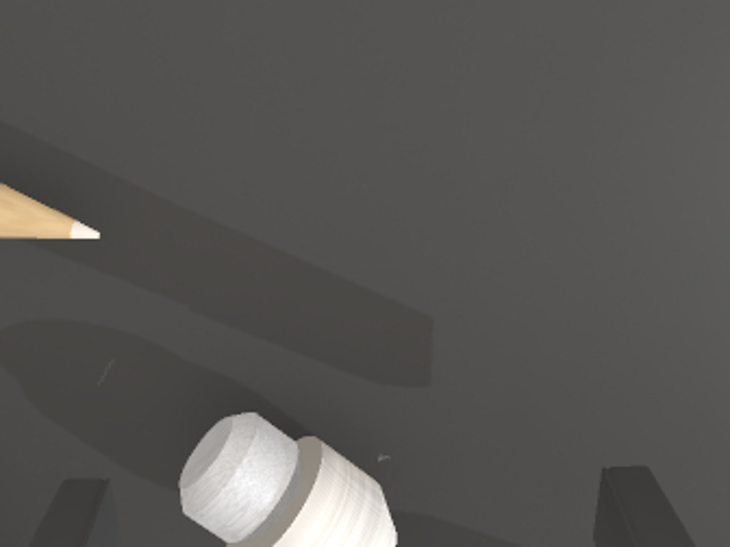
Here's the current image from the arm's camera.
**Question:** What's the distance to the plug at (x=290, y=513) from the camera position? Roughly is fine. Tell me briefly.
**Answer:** About 14cm.

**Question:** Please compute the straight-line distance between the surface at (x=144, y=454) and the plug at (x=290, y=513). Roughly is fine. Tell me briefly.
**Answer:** 3cm

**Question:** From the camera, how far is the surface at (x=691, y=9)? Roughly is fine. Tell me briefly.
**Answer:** Somewhere near 12cm.

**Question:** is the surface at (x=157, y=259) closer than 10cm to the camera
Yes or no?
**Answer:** No

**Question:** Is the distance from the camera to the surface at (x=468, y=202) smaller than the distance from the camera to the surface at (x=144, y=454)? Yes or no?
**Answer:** Yes

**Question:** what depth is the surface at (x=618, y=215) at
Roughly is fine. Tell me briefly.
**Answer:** About 13cm from the camera.

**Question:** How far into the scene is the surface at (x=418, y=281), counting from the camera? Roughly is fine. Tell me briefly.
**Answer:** Close to 14cm.

